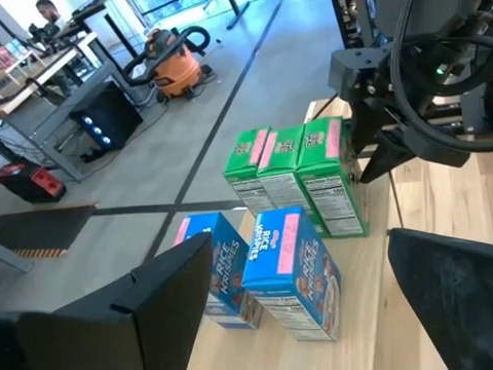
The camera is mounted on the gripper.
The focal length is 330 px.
In 3D, how far are the fingertips from the blue cereal box near (292, 278)? Answer in a sentence.
Answer:
Measured at the fingertips, my distance to the blue cereal box near (292, 278) is 144 mm.
